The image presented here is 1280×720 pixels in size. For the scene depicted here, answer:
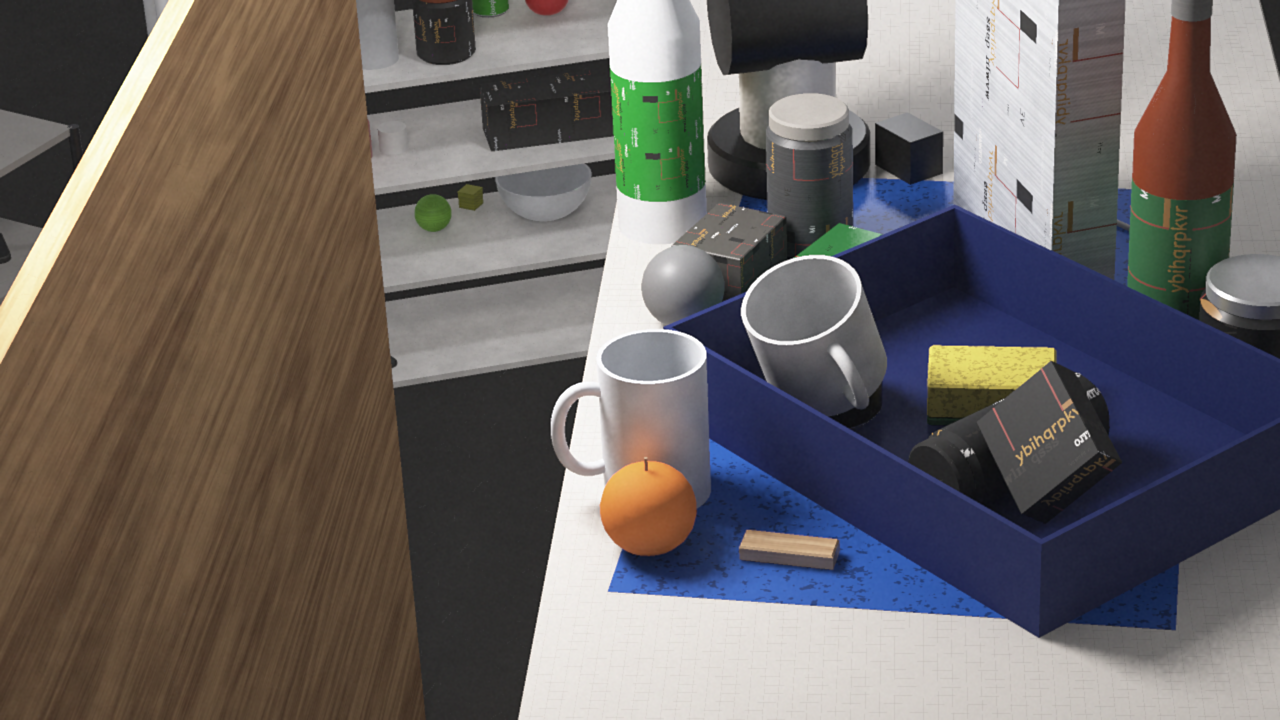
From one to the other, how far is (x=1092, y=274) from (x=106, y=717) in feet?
2.657

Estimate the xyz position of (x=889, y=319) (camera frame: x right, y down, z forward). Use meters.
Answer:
(0.199, -0.032, 2.384)

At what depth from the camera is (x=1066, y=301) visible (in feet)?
7.612

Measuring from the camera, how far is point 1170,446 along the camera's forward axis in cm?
219.8

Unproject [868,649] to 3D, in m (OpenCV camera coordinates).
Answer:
(0.153, 0.194, 1.997)

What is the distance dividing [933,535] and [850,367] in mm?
147

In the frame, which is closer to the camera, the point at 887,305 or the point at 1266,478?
the point at 1266,478

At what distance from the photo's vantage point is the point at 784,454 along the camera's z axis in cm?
216.8

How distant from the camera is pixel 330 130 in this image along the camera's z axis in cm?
292.8

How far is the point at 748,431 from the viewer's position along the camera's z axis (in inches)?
86.45

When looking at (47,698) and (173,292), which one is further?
(173,292)

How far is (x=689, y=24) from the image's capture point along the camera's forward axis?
244.2 centimetres

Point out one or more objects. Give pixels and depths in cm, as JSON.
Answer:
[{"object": "sponge", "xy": [977, 377], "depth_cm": 222.8}, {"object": "mug", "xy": [646, 407], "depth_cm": 210.2}]

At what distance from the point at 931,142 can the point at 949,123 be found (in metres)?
0.119

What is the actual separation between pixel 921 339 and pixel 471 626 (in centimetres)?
146.0

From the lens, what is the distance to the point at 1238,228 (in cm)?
250.2

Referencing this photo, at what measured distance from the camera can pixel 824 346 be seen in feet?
7.044

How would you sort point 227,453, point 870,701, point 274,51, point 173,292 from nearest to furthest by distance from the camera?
point 870,701
point 173,292
point 227,453
point 274,51
